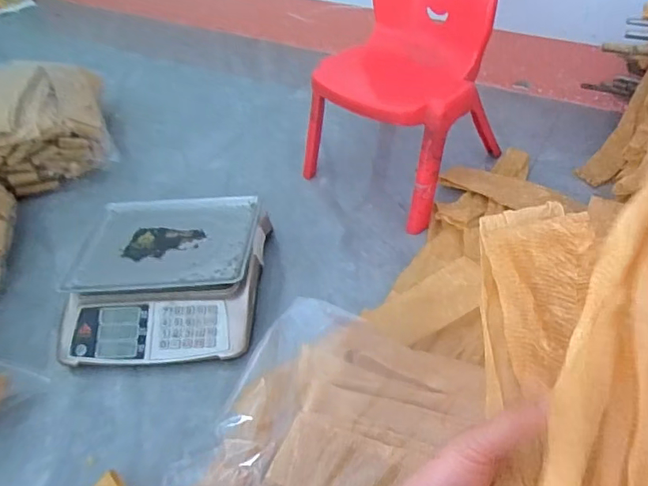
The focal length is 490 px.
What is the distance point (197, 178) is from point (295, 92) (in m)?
0.427

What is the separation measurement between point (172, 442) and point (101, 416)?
13.2 centimetres

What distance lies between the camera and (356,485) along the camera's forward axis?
43.6 centimetres

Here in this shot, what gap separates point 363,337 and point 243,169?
2.907ft

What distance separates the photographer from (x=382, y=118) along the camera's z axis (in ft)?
3.252

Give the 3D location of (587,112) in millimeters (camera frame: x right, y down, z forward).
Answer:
(766, -380, 1324)

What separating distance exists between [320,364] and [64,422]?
55.8 cm

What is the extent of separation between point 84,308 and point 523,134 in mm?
1093

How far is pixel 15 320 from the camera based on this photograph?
1.114 m

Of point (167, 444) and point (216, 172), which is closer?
point (167, 444)

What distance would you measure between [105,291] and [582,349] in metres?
0.928

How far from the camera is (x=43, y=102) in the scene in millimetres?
1359

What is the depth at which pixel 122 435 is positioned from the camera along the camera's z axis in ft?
2.882

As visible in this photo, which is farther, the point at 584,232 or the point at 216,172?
the point at 216,172

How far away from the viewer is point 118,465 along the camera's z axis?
0.855m

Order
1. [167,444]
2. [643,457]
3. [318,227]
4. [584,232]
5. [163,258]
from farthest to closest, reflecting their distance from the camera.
[318,227]
[163,258]
[167,444]
[584,232]
[643,457]

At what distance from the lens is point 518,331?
33.2cm

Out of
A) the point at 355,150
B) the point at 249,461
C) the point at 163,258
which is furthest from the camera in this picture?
the point at 355,150

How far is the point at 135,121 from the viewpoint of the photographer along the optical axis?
1645 mm

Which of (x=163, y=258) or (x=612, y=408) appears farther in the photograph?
(x=163, y=258)

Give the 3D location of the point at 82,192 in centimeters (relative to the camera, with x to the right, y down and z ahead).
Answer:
(-58.5, -12.7, 135.6)

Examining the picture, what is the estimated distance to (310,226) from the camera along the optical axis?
1.156 meters

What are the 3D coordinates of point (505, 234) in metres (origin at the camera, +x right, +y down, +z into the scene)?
(0.141, -0.007, 0.363)
